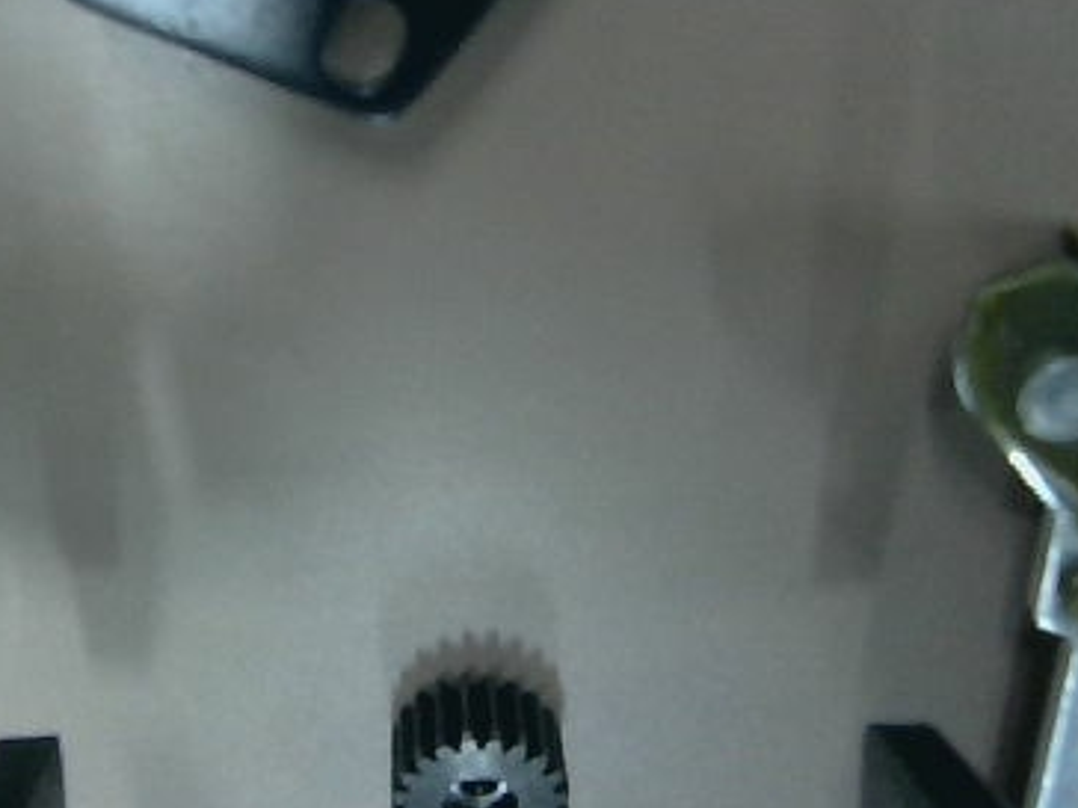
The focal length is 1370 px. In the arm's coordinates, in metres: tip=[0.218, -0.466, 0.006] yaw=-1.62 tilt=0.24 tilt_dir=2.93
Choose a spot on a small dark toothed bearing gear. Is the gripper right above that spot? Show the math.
Small dark toothed bearing gear: pixel (481, 794)
Where the gripper would land: (454, 744)
Error right in the image ≈ 0.003 m
Error up in the image ≈ -0.009 m
Image right, in the arm's axes = (cos(yaw), sin(yaw)) = (cos(-1.62), sin(-1.62)) = (-0.049, -0.999)
Image up, in the arm's axes = (-sin(yaw), cos(yaw)) = (0.999, -0.049)
Move = error right · image right + error up · image up = 0.003 · (-0.049, -0.999) + (-0.009) · (0.999, -0.049) = (-0.009, -0.003) m
Goal = tip + move = (0.218, -0.466) + (-0.009, -0.003) = (0.209, -0.469) m
Length of the move = √((-0.009)² + (-0.003)²) = 0.009 m
Lined up (within 0.02 m)? 0.009 < 0.02, so yes
